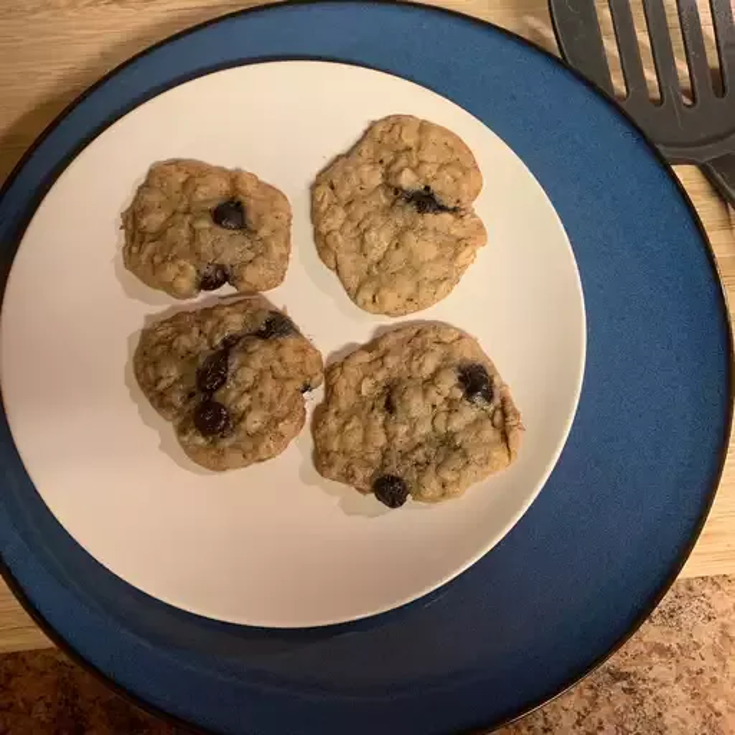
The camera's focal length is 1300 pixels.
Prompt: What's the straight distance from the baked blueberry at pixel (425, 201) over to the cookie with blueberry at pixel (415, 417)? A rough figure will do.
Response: ~7 centimetres

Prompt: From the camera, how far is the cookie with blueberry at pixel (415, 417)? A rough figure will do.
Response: The cookie with blueberry at pixel (415, 417) sits about 44 centimetres away.

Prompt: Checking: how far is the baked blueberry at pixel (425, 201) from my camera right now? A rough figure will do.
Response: The camera is 45 centimetres from the baked blueberry at pixel (425, 201).

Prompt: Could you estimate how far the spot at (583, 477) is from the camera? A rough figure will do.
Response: Roughly 45 centimetres.

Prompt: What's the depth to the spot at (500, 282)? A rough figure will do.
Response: The camera is 45 centimetres from the spot at (500, 282).

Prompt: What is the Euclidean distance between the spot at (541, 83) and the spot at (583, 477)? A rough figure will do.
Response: Roughly 14 centimetres in a straight line.

